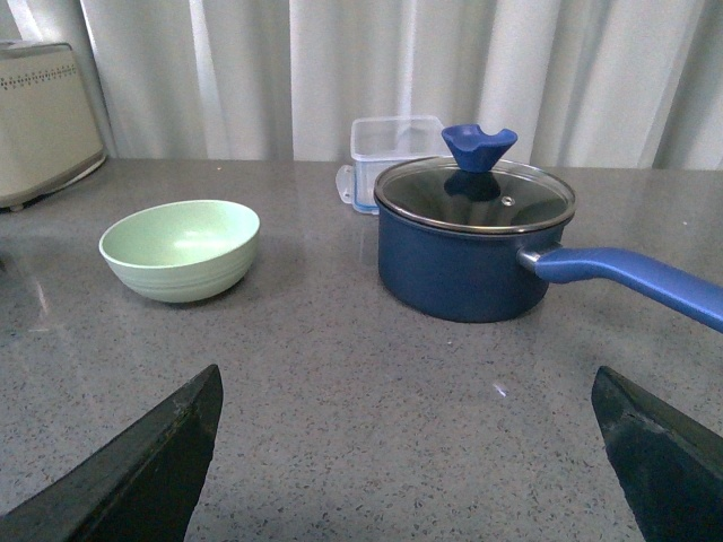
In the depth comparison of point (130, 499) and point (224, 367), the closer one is point (130, 499).
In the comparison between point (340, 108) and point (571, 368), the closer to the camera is point (571, 368).
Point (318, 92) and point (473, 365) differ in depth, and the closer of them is point (473, 365).
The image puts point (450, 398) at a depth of 30.3 centimetres.
